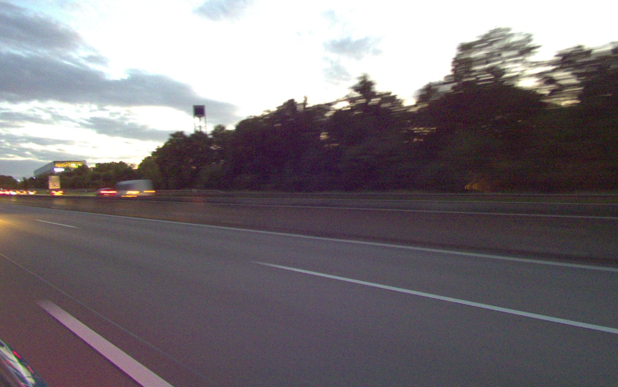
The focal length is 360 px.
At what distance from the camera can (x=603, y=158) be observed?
26.9m

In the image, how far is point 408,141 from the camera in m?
41.0

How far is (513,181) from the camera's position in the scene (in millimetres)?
30544

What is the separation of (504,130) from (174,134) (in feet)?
186

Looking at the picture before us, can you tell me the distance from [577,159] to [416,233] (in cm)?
2578

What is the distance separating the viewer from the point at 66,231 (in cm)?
1338

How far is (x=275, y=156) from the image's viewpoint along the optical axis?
54099 millimetres

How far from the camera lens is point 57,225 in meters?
16.1

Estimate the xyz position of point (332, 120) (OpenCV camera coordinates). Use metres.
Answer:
(2.92, -8.68, 43.85)

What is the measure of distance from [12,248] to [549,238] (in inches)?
516

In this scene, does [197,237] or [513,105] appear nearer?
[197,237]

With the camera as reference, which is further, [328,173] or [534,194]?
[328,173]

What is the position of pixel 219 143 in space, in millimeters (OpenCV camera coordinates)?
(-16757, -9217, 66272)

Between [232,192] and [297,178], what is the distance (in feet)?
38.0

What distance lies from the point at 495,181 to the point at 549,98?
10.1 metres

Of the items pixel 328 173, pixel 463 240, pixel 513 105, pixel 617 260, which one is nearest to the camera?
pixel 617 260

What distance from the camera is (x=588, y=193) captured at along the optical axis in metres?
23.7

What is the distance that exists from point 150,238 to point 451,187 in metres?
28.5

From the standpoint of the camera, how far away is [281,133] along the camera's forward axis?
52.5 m

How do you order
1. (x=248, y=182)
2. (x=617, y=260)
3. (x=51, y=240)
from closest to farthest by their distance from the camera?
1. (x=617, y=260)
2. (x=51, y=240)
3. (x=248, y=182)

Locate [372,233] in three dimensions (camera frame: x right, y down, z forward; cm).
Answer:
(178, 109, 1017)

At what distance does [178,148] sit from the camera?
219 feet

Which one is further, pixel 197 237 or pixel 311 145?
pixel 311 145
